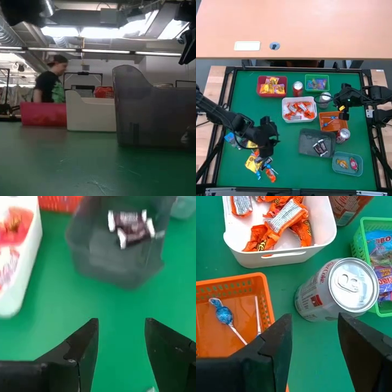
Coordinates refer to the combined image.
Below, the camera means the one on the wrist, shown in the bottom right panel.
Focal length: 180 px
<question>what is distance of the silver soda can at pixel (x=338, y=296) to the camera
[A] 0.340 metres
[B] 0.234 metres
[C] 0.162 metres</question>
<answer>[C]</answer>
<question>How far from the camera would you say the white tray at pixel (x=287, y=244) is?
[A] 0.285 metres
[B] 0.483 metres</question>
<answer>[A]</answer>
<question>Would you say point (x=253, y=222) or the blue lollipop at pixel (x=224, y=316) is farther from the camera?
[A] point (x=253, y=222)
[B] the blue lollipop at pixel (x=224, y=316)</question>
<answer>[A]</answer>
